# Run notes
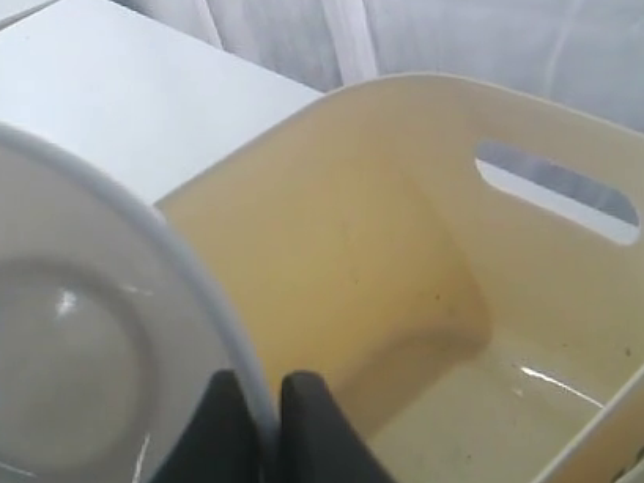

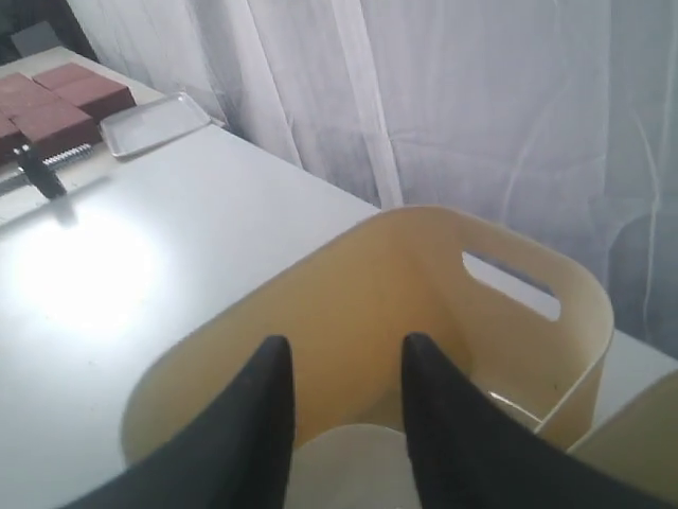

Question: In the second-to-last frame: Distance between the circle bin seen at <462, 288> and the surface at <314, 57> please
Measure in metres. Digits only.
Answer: 0.350

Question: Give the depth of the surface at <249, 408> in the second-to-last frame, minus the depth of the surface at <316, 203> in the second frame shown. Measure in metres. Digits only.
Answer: -0.538

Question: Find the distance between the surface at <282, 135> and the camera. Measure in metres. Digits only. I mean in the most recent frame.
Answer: 0.831

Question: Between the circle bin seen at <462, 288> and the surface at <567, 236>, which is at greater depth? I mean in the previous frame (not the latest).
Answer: circle bin seen at <462, 288>

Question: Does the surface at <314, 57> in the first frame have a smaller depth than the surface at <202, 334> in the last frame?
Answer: nope

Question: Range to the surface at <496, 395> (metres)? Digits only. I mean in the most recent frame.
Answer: 0.381

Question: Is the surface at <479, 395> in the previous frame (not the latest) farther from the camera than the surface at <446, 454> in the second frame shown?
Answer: yep

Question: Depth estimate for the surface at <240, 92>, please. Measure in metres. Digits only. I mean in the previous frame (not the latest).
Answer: 0.612

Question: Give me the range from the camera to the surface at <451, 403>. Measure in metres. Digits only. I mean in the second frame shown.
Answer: 0.087

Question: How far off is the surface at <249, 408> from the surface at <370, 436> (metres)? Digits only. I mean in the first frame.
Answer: 0.263

